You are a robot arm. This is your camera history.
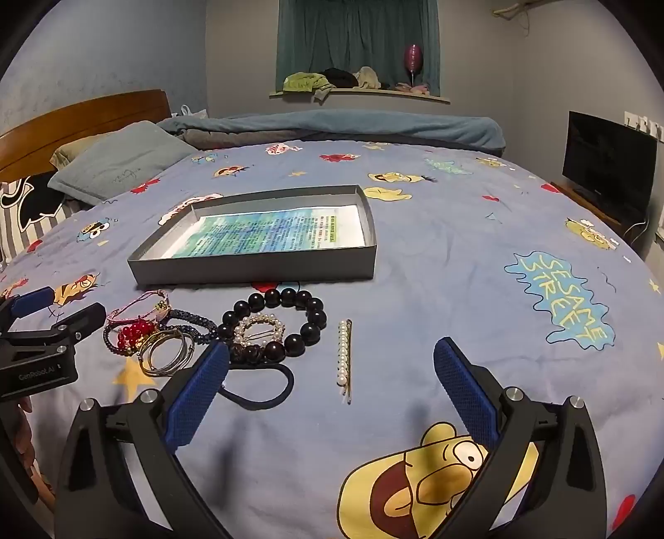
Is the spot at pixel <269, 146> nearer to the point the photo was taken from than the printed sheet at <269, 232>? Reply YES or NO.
NO

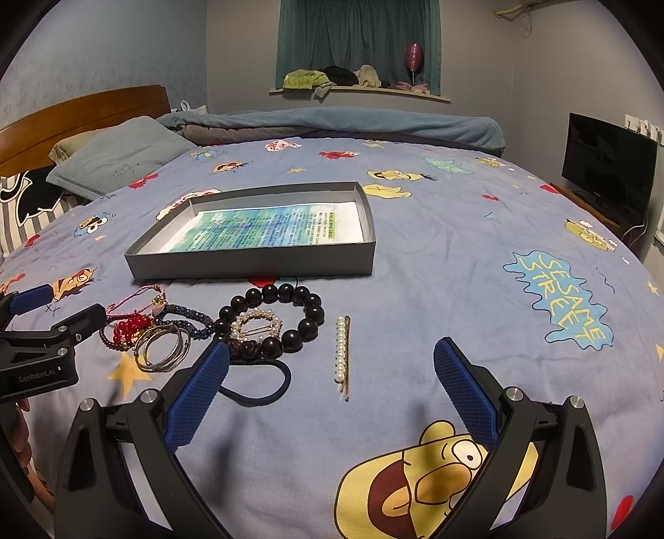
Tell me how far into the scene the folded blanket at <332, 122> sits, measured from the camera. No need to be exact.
1045 mm

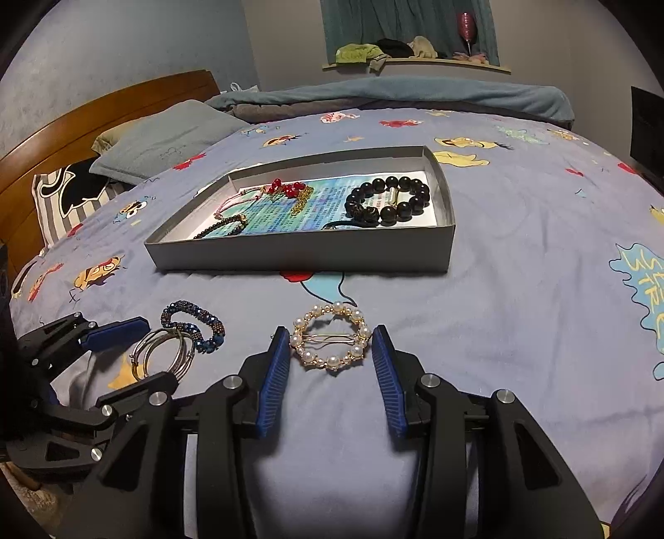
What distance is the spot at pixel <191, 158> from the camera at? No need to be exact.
689 mm

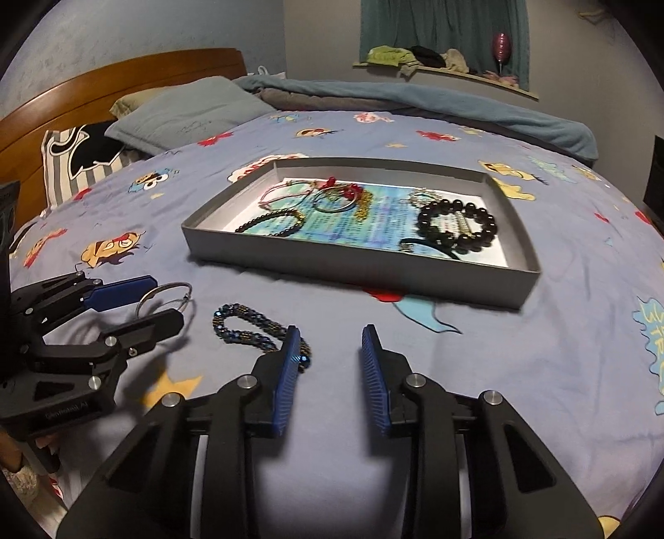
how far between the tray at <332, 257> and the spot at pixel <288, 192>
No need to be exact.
186 mm

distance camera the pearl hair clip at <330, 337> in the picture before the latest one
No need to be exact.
133 mm

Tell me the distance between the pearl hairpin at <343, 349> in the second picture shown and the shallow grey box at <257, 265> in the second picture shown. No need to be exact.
121 mm

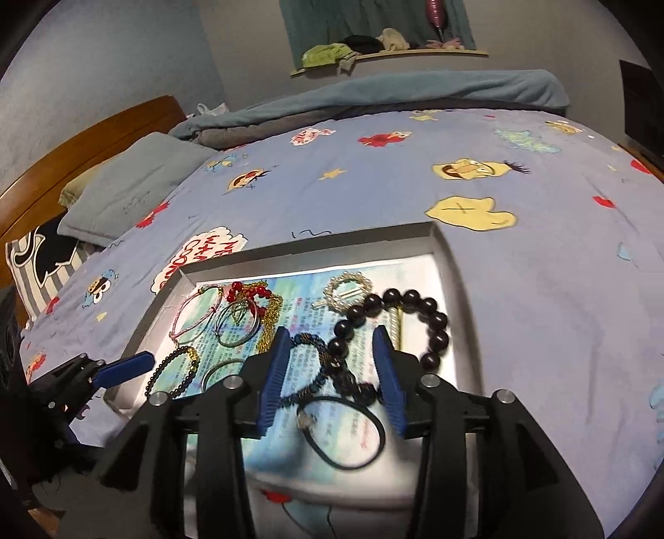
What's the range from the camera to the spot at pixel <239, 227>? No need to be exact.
381 mm

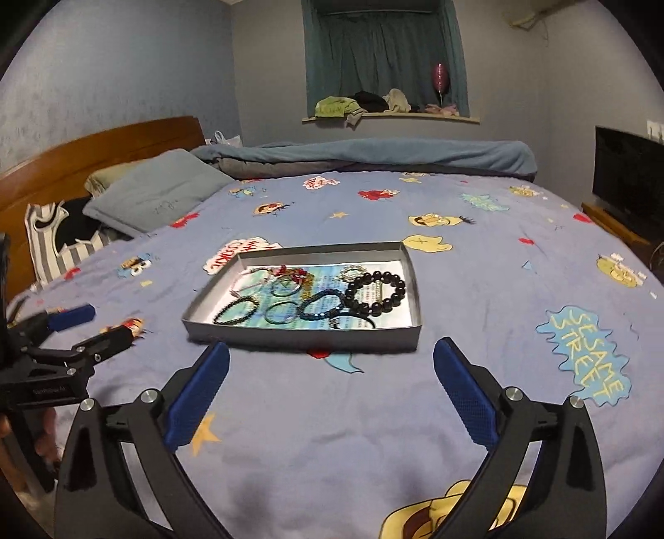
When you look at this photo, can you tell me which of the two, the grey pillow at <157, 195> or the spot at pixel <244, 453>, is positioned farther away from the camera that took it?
the grey pillow at <157, 195>

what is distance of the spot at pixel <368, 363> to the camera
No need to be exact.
244 mm

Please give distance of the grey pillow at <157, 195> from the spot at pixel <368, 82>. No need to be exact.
2498 mm

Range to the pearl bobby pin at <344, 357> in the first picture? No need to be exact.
170 mm

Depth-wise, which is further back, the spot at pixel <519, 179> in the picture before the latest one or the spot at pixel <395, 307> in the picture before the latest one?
the spot at pixel <519, 179> in the picture before the latest one

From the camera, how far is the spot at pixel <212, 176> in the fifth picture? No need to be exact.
695 mm

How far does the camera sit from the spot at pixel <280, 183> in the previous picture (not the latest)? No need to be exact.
478 mm

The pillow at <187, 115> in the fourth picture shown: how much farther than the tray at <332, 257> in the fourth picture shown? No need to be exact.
522 mm

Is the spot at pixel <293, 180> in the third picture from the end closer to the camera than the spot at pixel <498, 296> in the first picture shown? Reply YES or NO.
NO

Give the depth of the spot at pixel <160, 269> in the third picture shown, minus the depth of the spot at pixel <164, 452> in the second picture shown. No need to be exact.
204 mm

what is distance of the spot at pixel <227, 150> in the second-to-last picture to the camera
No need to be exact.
971 mm

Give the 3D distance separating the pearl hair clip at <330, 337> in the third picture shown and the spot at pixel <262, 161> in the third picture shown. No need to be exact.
468 mm

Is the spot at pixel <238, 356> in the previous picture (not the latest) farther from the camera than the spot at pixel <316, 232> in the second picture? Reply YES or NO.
NO

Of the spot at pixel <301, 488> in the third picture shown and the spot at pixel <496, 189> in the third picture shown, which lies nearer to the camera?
the spot at pixel <301, 488> in the third picture shown

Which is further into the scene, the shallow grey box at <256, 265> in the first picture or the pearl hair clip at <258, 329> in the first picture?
the shallow grey box

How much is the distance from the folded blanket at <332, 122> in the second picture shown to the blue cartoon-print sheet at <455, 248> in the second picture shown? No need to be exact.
1028 mm

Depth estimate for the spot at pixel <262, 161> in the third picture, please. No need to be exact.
490 mm

